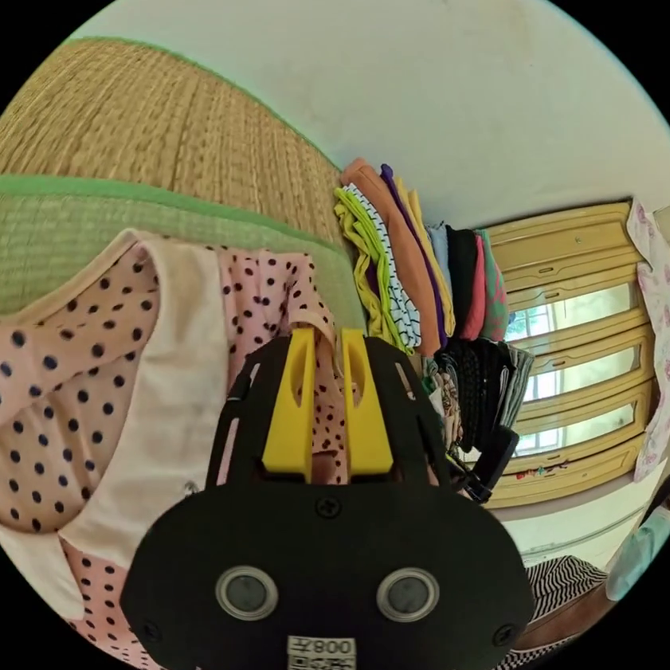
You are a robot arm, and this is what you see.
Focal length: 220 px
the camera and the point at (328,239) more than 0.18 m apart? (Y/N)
Y

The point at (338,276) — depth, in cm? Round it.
Somewhere near 35 cm.

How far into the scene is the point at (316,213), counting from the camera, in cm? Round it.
Estimated at 34 cm.

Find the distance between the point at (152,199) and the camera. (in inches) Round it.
5 in.

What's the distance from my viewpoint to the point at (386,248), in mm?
Maybe 395 mm.

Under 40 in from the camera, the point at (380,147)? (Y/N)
Y

